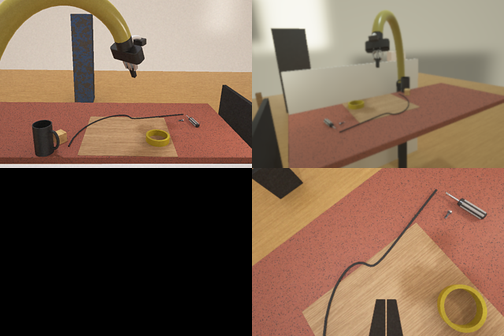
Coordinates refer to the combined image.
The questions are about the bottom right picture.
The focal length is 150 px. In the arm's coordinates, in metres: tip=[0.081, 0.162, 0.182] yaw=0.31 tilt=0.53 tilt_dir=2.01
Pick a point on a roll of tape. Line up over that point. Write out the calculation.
Roll of tape: pixel (479, 313)
Going straight down, the gripper lands at: (393, 291)
Offset right in the picture ≈ 0.179 m
Offset up in the picture ≈ -0.042 m
Picture right, in the arm's axes = (cos(yaw), sin(yaw)) = (cos(0.31), sin(0.31)) = (0.952, 0.305)
Picture up, in the arm's axes = (-sin(yaw), cos(yaw)) = (-0.305, 0.952)
Move = offset right · picture right + offset up · picture up = 0.179 · (0.952, 0.305) + (-0.042) · (-0.305, 0.952) = (0.183, 0.015) m
Goal = tip + move = (0.081, 0.162) + (0.183, 0.015) = (0.264, 0.177) m
Distance to move = √(0.183² + 0.015²) = 0.184 m
Lined up already (within 0.02 m)? 0.184 ≥ 0.02, so no
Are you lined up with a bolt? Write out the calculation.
Bolt: pixel (448, 213)
Going straight down, the gripper lands at: (393, 291)
Offset right in the picture ≈ 0.140 m
Offset up in the picture ≈ 0.188 m
Picture right, in the arm's axes = (cos(yaw), sin(yaw)) = (cos(0.31), sin(0.31)) = (0.952, 0.305)
Picture up, in the arm's axes = (-sin(yaw), cos(yaw)) = (-0.305, 0.952)
Move = offset right · picture right + offset up · picture up = 0.140 · (0.952, 0.305) + 0.188 · (-0.305, 0.952) = (0.076, 0.222) m
Goal = tip + move = (0.081, 0.162) + (0.076, 0.222) = (0.157, 0.384) m
Distance to move = √(0.076² + 0.222²) = 0.235 m
Lined up (within 0.02 m)? 0.235 ≥ 0.02, so no
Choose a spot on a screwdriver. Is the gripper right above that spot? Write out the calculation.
Screwdriver: pixel (470, 207)
Going straight down, the gripper lands at: (393, 291)
Offset right in the picture ≈ 0.190 m
Offset up in the picture ≈ 0.197 m
Picture right, in the arm's axes = (cos(yaw), sin(yaw)) = (cos(0.31), sin(0.31)) = (0.952, 0.305)
Picture up, in the arm's axes = (-sin(yaw), cos(yaw)) = (-0.305, 0.952)
Move = offset right · picture right + offset up · picture up = 0.190 · (0.952, 0.305) + 0.197 · (-0.305, 0.952) = (0.121, 0.245) m
Goal = tip + move = (0.081, 0.162) + (0.121, 0.245) = (0.202, 0.407) m
Distance to move = √(0.121² + 0.245²) = 0.273 m
Lined up (within 0.02 m)? 0.273 ≥ 0.02, so no
